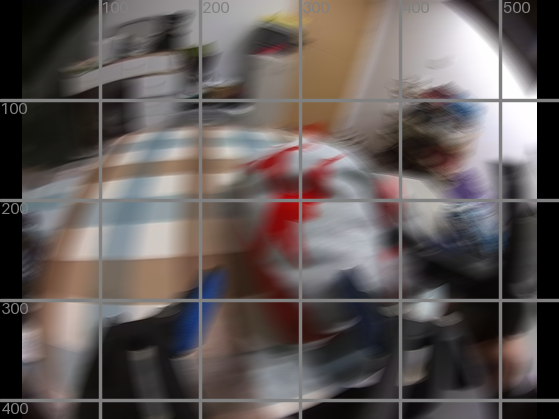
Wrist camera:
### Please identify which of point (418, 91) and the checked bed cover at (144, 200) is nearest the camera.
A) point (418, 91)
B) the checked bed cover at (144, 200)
B

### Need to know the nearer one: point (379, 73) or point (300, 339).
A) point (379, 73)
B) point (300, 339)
B

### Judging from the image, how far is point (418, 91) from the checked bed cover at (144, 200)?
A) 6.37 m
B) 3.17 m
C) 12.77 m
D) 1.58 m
D

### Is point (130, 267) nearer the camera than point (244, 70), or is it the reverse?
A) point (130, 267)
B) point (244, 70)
A

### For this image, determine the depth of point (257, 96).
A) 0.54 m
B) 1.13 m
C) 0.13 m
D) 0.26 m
B

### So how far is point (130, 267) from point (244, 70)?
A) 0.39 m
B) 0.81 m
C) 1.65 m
C

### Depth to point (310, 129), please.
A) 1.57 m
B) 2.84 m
A

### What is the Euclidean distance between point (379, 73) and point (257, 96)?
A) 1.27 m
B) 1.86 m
A

